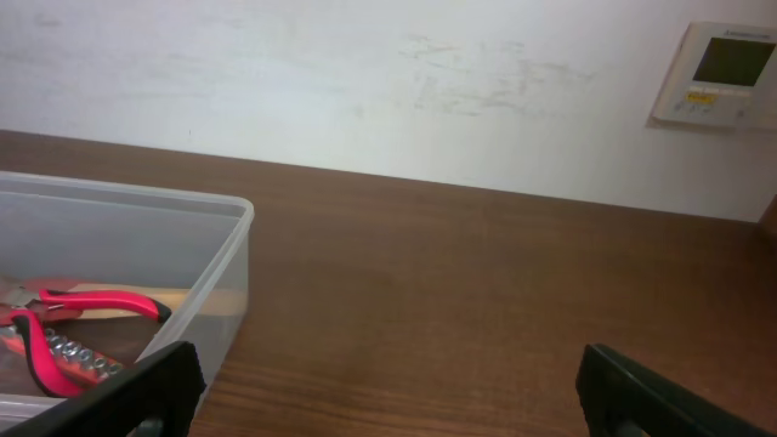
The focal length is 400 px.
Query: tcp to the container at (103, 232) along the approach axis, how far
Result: approximately 8.4 in
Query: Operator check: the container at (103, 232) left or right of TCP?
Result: left
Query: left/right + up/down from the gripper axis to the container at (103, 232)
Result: left by 9.2 in, down by 2.9 in
